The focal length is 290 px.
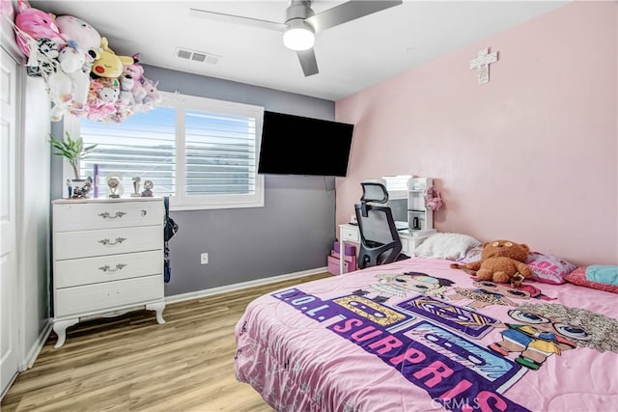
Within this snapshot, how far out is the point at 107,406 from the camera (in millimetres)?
1625

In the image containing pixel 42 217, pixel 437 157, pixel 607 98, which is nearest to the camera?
pixel 607 98

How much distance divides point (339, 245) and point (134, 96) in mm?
2894

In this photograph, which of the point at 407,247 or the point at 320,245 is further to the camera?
the point at 320,245

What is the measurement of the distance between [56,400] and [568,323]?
8.79 ft

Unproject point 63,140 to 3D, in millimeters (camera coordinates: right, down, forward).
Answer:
(-2144, -573, 2551)

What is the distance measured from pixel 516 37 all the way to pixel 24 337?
13.6 feet

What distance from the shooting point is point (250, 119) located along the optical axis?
11.5 ft

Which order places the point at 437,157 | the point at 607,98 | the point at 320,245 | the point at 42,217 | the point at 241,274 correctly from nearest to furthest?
the point at 607,98 → the point at 42,217 → the point at 437,157 → the point at 241,274 → the point at 320,245

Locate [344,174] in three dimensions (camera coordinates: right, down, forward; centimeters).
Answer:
(48, -43, 397)

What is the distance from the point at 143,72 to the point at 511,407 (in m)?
3.37

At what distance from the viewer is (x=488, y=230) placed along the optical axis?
2547 millimetres

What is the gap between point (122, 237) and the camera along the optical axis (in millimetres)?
2402

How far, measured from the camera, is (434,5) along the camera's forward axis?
203 cm

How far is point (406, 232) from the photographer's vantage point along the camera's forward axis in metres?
2.93

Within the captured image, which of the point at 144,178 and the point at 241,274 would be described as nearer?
the point at 144,178

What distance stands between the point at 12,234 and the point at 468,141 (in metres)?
3.46

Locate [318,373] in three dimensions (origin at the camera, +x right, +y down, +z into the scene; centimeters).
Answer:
(3, 58, 101)

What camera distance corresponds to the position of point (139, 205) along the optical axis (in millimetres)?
2465

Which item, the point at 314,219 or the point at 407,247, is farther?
the point at 314,219

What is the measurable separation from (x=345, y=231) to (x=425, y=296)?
1.93 m

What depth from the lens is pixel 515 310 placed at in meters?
1.45

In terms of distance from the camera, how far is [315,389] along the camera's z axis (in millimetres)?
1006
